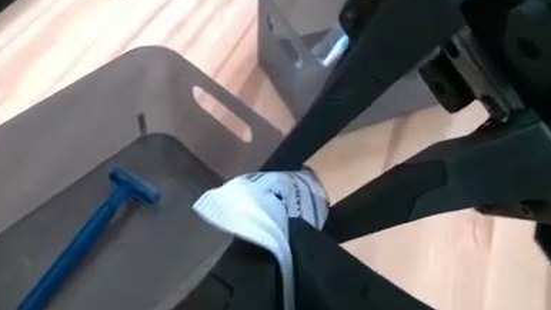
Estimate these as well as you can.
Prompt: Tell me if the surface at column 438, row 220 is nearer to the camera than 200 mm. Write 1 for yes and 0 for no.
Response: 0

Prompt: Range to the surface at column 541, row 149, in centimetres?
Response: 12.3 cm.

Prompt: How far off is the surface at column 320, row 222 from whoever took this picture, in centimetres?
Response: 12.8 cm.

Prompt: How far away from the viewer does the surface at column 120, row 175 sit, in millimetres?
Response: 319 mm.

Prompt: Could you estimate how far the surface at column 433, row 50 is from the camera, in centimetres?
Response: 12.5 cm.

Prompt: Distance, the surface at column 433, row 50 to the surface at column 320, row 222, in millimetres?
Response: 54 mm.

